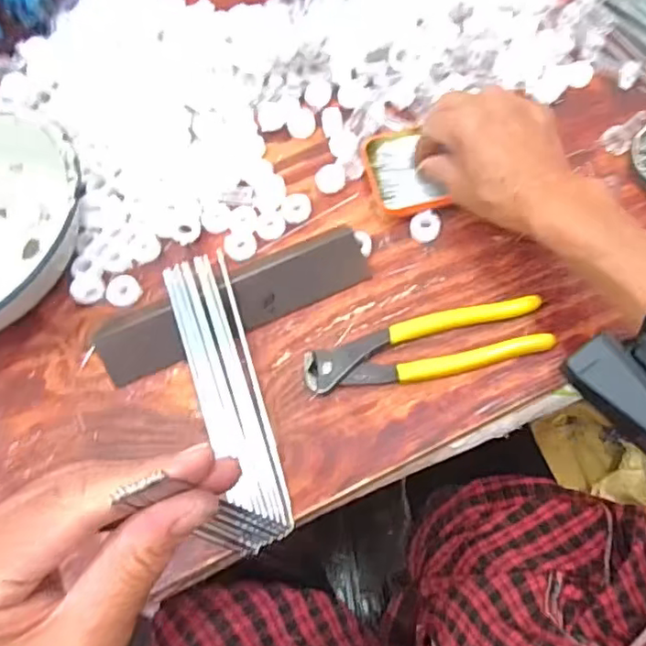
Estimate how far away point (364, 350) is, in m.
0.399
